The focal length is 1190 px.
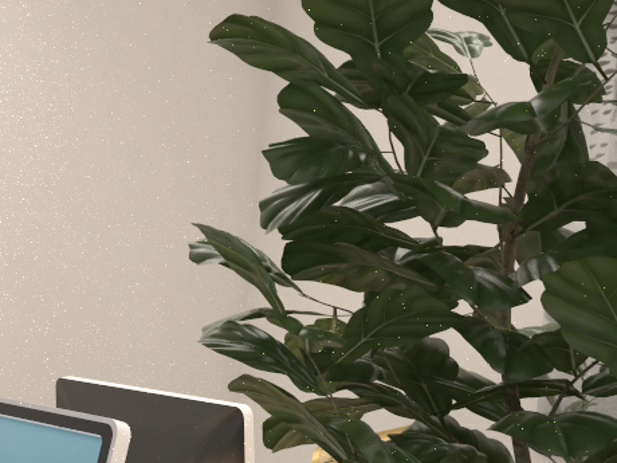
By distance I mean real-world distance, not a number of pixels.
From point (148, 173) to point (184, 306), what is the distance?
1.44 feet

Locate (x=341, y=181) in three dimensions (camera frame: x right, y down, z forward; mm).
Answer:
(21, -33, 807)

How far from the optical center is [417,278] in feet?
2.78

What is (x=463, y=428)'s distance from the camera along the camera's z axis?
35.0 inches

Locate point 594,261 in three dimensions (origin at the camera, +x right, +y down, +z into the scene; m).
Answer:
(0.14, 0.01, 0.60)

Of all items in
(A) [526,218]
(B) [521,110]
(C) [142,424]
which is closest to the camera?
(B) [521,110]

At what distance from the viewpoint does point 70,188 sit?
3.33 m

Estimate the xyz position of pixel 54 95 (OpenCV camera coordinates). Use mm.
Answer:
(-712, -381, 3279)

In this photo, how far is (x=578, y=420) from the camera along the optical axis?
0.73 meters

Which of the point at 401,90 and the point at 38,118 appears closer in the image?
the point at 401,90

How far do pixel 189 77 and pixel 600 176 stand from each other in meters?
3.04

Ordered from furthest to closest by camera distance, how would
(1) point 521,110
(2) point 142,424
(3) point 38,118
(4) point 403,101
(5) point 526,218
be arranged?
(3) point 38,118 > (2) point 142,424 > (5) point 526,218 > (4) point 403,101 > (1) point 521,110

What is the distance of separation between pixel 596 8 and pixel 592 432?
26 cm

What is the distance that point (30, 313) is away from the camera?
10.6 feet

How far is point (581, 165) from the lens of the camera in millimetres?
730

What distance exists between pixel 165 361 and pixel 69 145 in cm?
75

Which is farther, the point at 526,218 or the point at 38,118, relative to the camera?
the point at 38,118

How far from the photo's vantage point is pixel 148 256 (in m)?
3.57

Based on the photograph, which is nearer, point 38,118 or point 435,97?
point 435,97

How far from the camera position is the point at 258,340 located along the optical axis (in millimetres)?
774

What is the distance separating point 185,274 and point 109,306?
328 millimetres

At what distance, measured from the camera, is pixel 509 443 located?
129 inches

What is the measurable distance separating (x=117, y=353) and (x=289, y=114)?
270 cm
